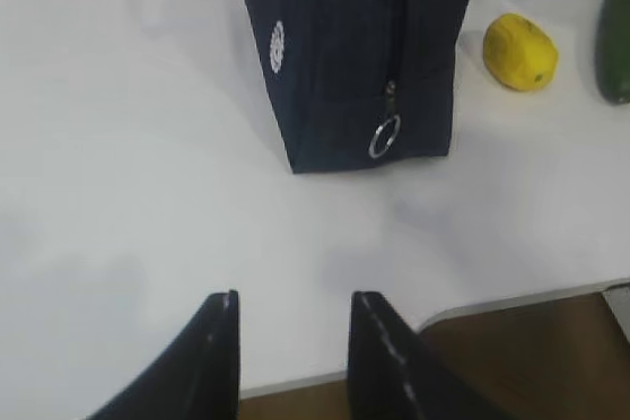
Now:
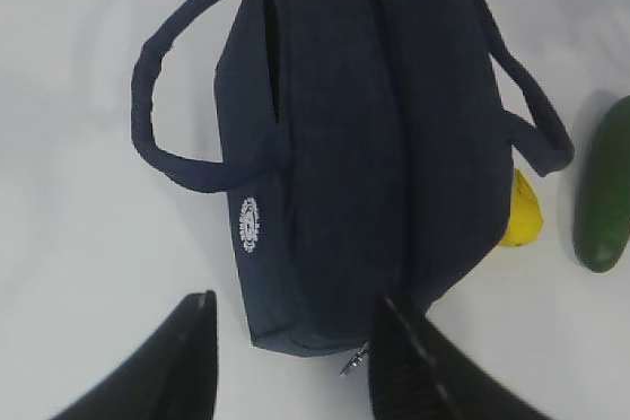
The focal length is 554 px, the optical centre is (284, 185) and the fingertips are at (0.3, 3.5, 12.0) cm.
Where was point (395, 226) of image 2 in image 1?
out of view
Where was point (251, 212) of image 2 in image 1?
[278, 36]
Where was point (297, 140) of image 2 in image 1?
out of view
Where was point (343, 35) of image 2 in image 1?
out of view
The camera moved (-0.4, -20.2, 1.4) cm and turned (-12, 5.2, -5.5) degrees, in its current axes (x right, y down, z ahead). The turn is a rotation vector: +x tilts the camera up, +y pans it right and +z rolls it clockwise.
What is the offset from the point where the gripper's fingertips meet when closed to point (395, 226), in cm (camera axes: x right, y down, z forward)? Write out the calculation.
Same point in image 1: out of view, so can't triangulate
Depth: about 23.6 cm
Right of the camera = (x - centre x) * depth / focal length = (395 - 284) * 23.6 / 554 = 4.7 cm
Down from the camera = (y - centre y) * depth / focal length = (226 - 185) * 23.6 / 554 = 1.7 cm
From the fingertips = (right, down, depth) - fingertips = (4.7, 1.7, 23.6) - (0.3, 3.5, 12.0) = (4.4, -1.8, 11.6) cm
If I closed now, would that point be between the fingertips? no
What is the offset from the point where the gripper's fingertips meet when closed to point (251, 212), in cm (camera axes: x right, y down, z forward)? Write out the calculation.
Same point in image 1: (278, 36)
Lens distortion: small
Without the rotation = (278, 36) rotated by (12, -5.2, 5.5) degrees = (246, -101)
Shift in y = -101 - 212 = -313 px
Pixels from centre = -101 - 185 = -286 px
Depth = (focal length * move down - pixels from centre * move ahead) / shift = (554 * (-20.2) - (-286) * 1.4) / (-313) = (-11190.8 - (-400.4)) / (-313) = -10790.4 / (-313) = 34.5 cm
Right of the camera = (x - centre x) * depth / focal length = (251 - 284) * 34.5 / 554 = -2.1 cm
Down from the camera = (y - centre y) * depth / focal length = (212 - 185) * 34.5 / 554 = 1.7 cm
From the fingertips = (right, down, depth) - fingertips = (-2.1, 1.7, 34.5) - (0.3, 3.5, 12.0) = (-2.4, -1.8, 22.5) cm
If I closed now, would that point be between the fingertips? no
